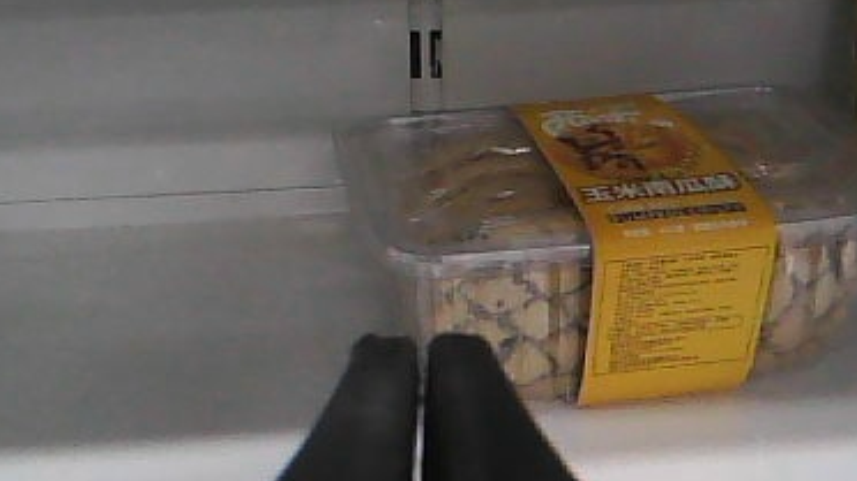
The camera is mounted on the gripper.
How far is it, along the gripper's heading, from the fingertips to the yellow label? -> 29.7 cm in the pointing direction.
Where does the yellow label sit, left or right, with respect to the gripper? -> Should be right.
